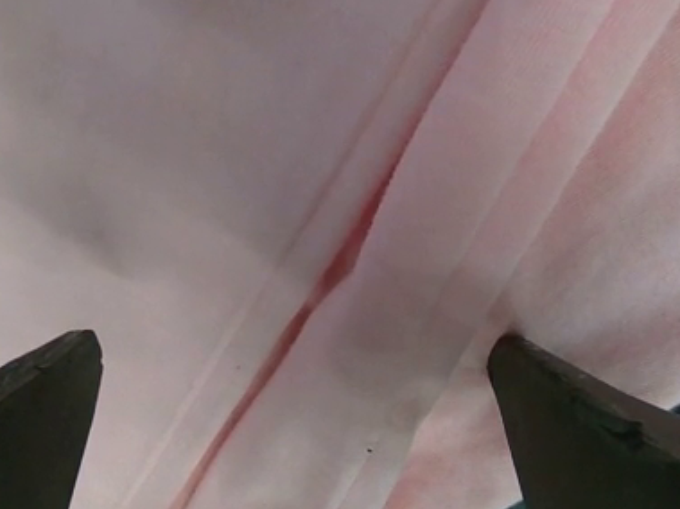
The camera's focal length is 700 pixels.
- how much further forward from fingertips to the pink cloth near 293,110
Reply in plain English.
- That'd be 0.8 inches.
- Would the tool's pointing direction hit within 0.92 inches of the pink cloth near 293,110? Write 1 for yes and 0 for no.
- 0
